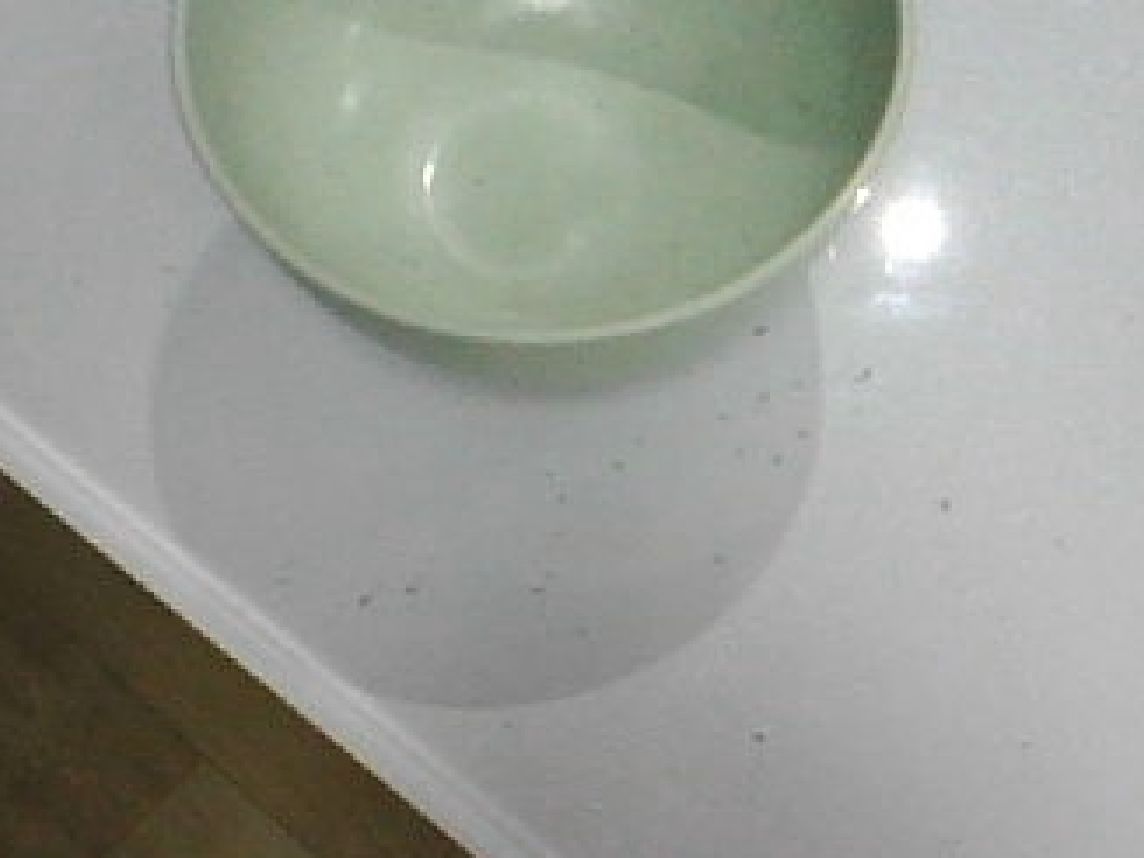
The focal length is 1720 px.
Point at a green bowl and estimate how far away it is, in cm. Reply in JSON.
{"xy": [544, 47], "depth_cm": 37.4}
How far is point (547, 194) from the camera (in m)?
0.363
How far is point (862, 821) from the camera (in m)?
0.322
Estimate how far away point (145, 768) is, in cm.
115.1
